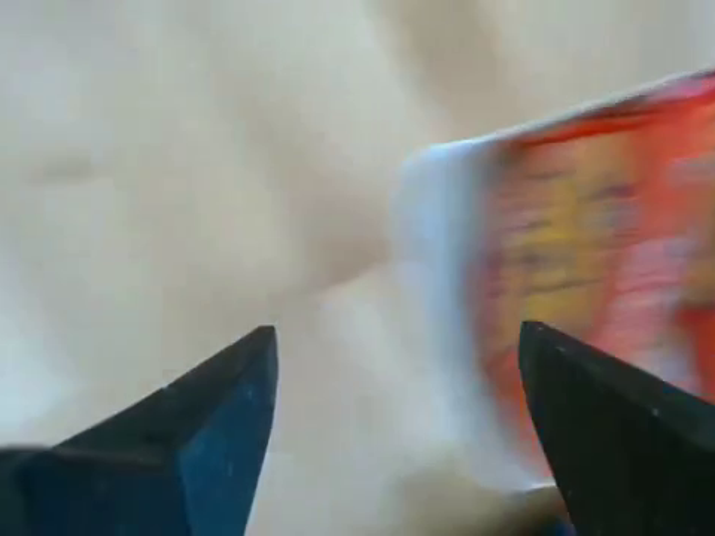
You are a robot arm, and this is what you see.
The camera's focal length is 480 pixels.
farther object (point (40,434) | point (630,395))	point (40,434)
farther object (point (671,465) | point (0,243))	point (0,243)
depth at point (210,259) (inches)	9.6
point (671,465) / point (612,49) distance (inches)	9.6
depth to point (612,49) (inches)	9.6
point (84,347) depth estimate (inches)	9.7
